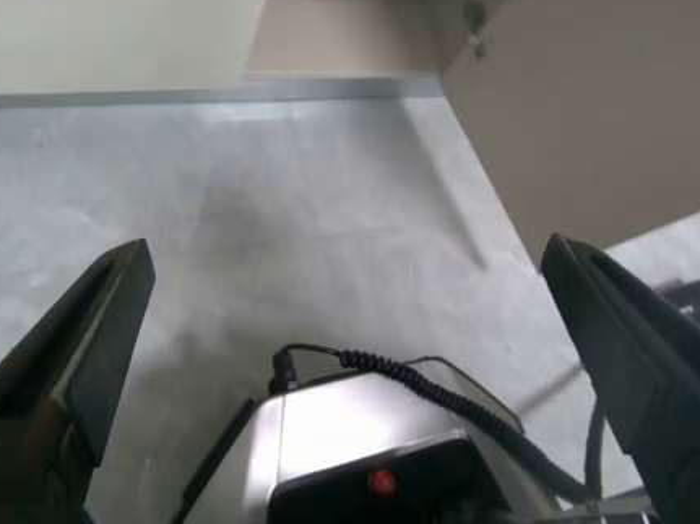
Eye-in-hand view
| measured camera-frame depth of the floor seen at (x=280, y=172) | 92.2cm. |
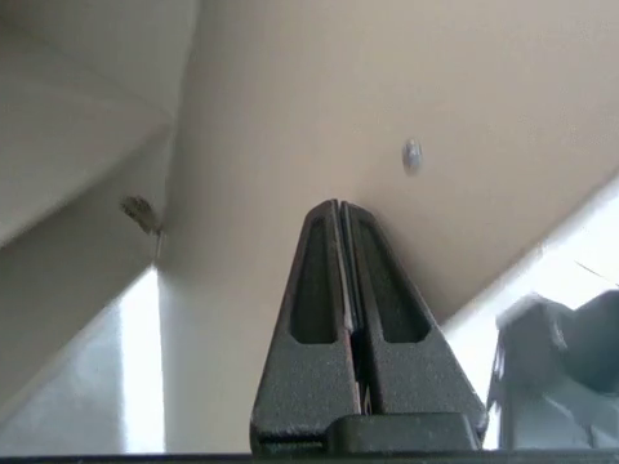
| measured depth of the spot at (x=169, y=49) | 40.4cm. |
